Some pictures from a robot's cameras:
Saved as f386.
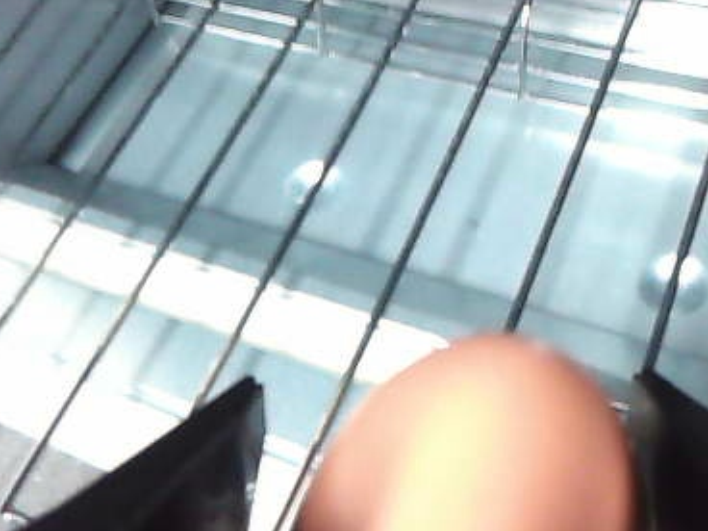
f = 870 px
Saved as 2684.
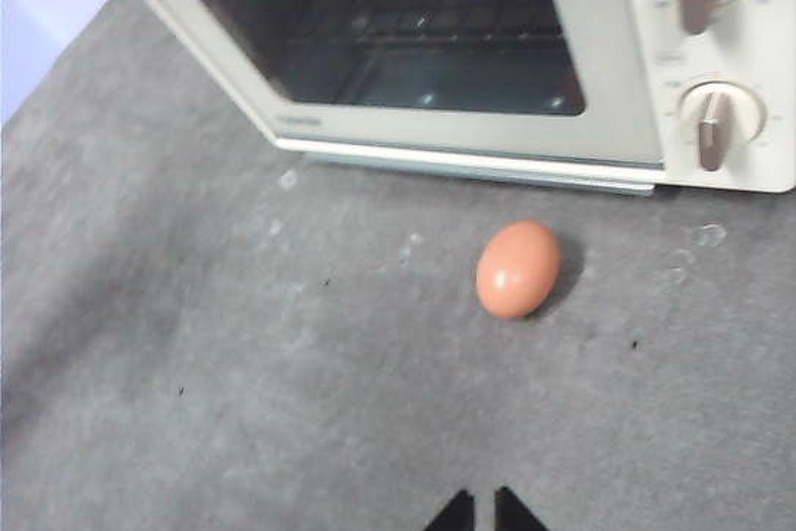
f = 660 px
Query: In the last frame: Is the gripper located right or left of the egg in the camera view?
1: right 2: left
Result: 2
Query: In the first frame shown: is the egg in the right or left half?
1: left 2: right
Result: 2
